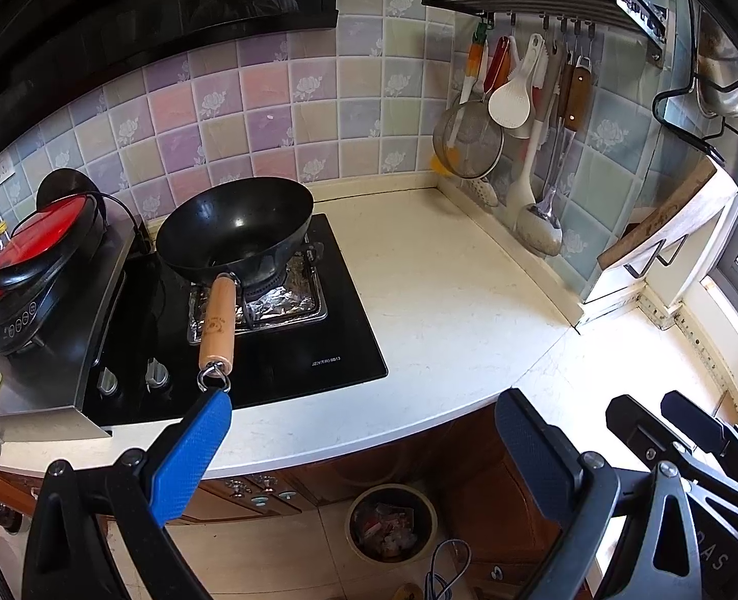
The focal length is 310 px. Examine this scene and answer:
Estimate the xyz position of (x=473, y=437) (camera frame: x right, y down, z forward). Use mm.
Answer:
(199, 260, 537)

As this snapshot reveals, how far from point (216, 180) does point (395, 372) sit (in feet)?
1.810

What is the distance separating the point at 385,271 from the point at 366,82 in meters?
0.414

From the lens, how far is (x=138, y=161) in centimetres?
49.3

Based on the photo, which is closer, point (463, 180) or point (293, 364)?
point (293, 364)

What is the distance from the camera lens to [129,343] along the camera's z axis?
404mm

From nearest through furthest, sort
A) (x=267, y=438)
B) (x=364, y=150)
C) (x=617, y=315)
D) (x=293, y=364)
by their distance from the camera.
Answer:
(x=267, y=438), (x=293, y=364), (x=617, y=315), (x=364, y=150)

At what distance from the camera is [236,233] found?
497mm

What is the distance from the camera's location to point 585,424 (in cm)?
33.5

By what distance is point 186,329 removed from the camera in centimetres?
43.1

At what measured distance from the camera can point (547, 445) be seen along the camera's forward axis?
73 mm

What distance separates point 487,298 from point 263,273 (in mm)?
354

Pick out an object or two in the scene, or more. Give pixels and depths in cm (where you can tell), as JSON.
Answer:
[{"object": "gas hob", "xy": [280, 345], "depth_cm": 42.0}, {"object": "black wok", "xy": [234, 227], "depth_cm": 49.6}, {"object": "white counter", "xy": [438, 304], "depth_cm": 48.9}, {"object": "round trash bin", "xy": [392, 522], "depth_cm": 75.8}, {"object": "electric cooker", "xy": [35, 273]}]

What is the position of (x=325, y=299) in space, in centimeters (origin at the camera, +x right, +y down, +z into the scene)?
(-6.7, 0.0, 48.4)

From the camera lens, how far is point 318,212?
68.0cm

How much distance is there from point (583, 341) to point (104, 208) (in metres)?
1.003

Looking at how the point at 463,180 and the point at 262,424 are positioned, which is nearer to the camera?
the point at 262,424

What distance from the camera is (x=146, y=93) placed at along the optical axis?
0.404 m
